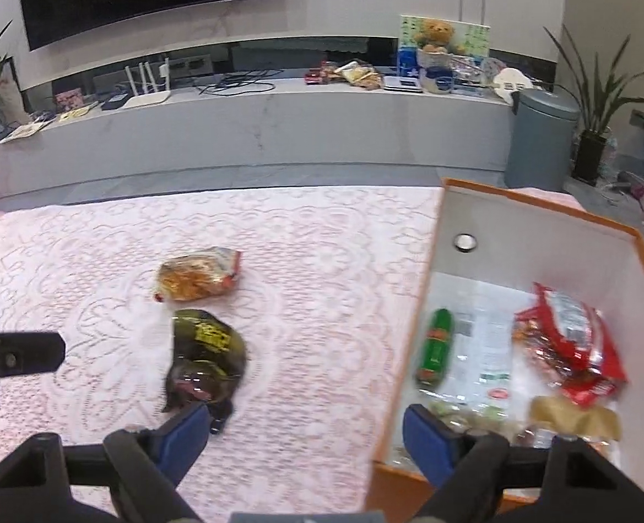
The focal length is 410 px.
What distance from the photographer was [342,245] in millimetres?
494

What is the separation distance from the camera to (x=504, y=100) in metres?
1.431

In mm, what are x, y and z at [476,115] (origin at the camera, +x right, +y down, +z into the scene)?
(596, -579, 1455)

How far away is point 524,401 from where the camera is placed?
305 millimetres

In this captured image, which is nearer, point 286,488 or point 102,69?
point 286,488

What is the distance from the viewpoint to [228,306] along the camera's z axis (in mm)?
414

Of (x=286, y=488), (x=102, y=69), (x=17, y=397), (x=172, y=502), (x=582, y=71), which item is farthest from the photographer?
(x=102, y=69)

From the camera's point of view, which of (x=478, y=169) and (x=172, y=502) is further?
(x=478, y=169)

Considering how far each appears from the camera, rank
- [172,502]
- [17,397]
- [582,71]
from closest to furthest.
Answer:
[172,502]
[17,397]
[582,71]

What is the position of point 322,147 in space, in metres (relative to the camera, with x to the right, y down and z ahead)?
(0.004, -0.451, 1.579)

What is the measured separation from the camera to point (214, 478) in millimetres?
268

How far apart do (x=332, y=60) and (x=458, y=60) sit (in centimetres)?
53.4

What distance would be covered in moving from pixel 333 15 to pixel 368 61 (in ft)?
0.874

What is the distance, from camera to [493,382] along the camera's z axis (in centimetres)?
31.9

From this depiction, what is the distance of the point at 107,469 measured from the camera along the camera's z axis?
7.1 centimetres

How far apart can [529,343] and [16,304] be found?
59.0cm

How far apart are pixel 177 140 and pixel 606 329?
1591 mm

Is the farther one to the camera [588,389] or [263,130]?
[263,130]

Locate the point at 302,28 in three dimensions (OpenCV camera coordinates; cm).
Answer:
(-7.2, -97.2, 151.5)

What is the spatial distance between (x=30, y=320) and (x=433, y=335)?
446mm

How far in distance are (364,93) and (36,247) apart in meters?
1.252

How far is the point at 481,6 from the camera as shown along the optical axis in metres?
1.404

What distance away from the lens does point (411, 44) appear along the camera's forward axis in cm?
151.4
